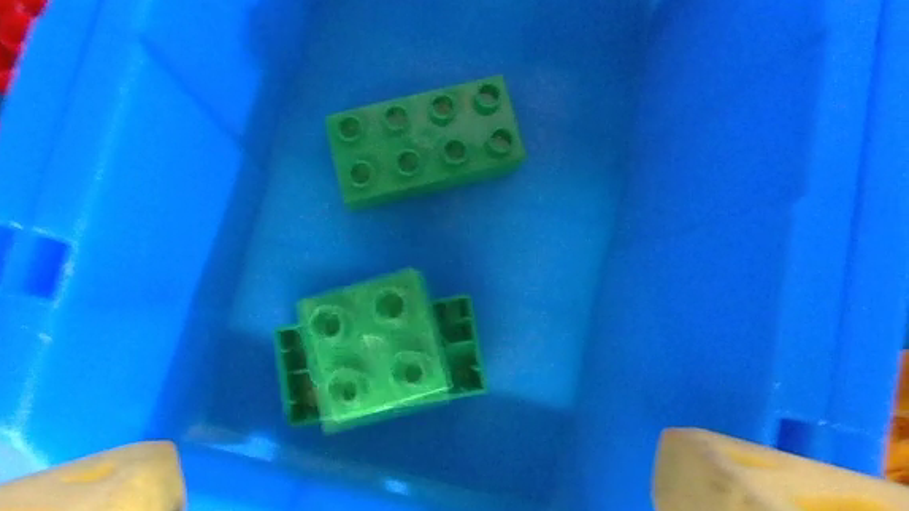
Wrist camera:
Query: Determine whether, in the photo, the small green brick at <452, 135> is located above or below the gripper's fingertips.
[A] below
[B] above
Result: B
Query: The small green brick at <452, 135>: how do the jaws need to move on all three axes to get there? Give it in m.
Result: 0.014 m to the right / 0.011 m up / 0.134 m forward.
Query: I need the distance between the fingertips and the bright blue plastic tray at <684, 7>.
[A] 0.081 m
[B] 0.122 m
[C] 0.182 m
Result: C
